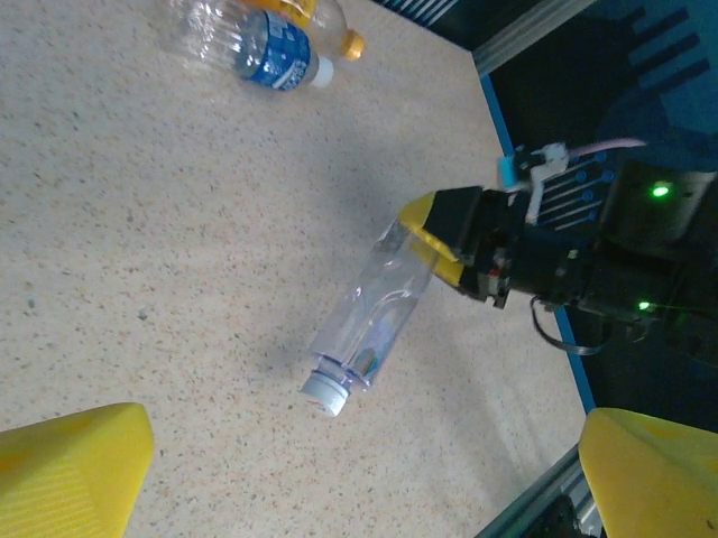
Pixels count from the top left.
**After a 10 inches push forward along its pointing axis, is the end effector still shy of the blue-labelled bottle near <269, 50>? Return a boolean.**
true

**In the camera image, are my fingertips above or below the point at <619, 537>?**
above

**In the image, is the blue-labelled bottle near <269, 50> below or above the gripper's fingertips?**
above

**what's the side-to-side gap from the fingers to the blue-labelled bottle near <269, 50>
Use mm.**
left by 87 millimetres

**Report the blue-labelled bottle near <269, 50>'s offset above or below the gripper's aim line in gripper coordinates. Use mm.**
up by 70 millimetres

